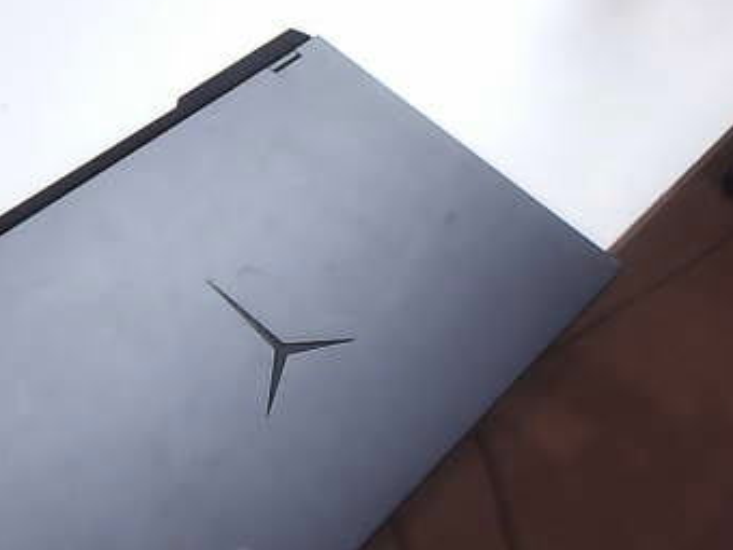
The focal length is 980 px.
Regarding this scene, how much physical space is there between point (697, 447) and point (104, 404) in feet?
3.57

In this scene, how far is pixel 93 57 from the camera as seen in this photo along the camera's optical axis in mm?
627

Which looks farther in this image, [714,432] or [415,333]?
[714,432]

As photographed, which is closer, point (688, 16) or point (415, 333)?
point (415, 333)

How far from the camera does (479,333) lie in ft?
1.72

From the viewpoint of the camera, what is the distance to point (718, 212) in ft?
5.30

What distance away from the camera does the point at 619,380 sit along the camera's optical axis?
141.8 centimetres

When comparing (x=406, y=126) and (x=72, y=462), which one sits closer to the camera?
(x=72, y=462)

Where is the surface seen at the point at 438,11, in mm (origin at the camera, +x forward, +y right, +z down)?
(694, 52, -189)

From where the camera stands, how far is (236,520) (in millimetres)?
452

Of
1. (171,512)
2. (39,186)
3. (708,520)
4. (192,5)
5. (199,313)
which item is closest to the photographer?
(171,512)

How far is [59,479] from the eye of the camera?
0.45m

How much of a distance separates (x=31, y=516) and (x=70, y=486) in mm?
20

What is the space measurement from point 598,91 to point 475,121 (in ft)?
0.32

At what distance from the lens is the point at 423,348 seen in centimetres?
51.4

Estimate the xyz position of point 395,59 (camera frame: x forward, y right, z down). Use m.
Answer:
(0.660, 0.020, -0.147)

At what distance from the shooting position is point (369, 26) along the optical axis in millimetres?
676

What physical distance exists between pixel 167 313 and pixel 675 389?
42.36 inches

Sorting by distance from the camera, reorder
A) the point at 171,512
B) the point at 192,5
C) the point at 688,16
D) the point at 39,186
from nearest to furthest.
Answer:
the point at 171,512 → the point at 39,186 → the point at 192,5 → the point at 688,16

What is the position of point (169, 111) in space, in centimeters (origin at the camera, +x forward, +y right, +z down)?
(60.9, -12.4, -10.3)

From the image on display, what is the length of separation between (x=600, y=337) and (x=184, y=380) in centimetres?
106.1

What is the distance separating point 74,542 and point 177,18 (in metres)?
0.37

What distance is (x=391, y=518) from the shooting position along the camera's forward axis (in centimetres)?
46.4
